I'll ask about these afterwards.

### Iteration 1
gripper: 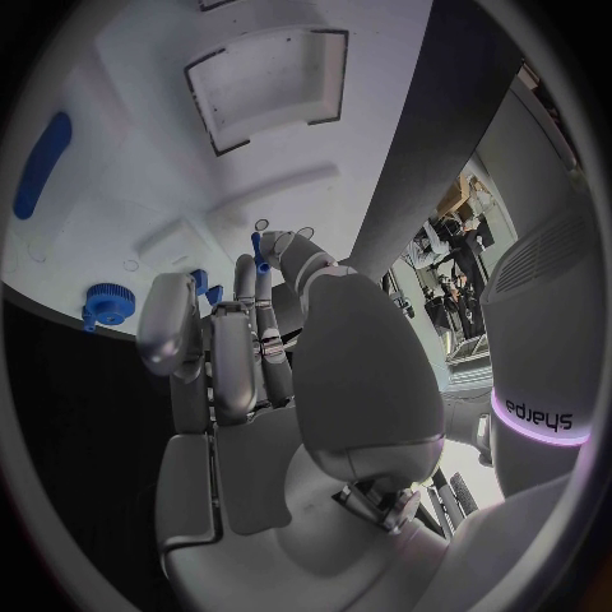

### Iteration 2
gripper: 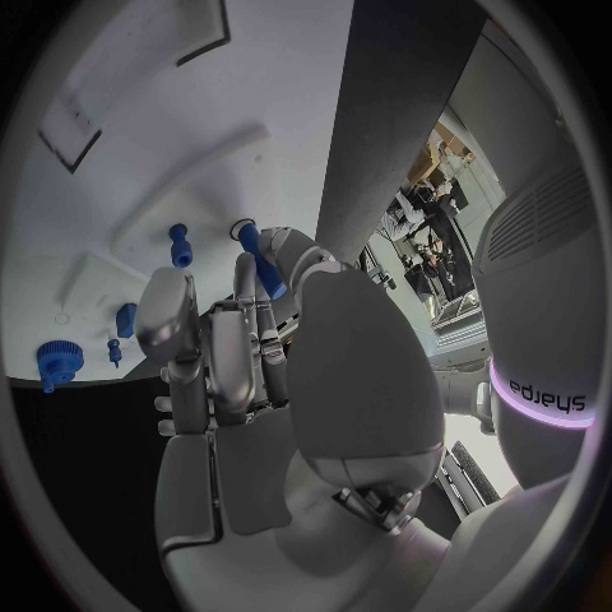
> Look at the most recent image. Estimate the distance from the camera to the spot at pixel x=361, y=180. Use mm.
176 mm or so.
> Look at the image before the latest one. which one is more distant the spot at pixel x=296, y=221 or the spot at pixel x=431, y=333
My answer is the spot at pixel x=431, y=333.
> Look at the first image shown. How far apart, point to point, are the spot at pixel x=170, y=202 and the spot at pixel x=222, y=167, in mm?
Estimated: 41 mm.
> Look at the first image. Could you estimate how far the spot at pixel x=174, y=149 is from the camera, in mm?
Somewhere near 63 mm.
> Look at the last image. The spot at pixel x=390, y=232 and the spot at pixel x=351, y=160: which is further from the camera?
That would be the spot at pixel x=390, y=232.
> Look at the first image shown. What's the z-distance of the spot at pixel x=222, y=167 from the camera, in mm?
That's 89 mm.
